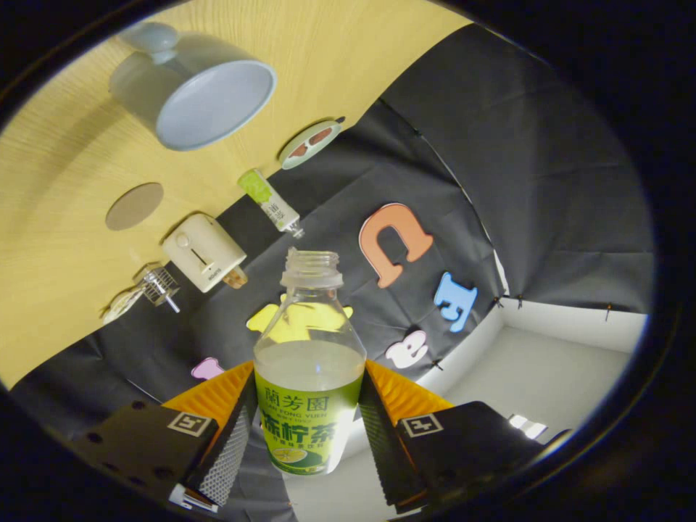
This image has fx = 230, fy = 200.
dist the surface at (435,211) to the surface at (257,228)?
around 69.2 centimetres
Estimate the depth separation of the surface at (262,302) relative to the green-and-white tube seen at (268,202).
around 27.5 centimetres
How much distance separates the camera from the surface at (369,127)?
around 72.6 centimetres
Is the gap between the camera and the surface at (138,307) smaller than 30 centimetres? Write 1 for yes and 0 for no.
0
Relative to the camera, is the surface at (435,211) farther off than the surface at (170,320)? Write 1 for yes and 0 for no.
1
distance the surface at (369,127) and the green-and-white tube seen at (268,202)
around 55.6 centimetres
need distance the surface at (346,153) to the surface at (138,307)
around 100.6 centimetres
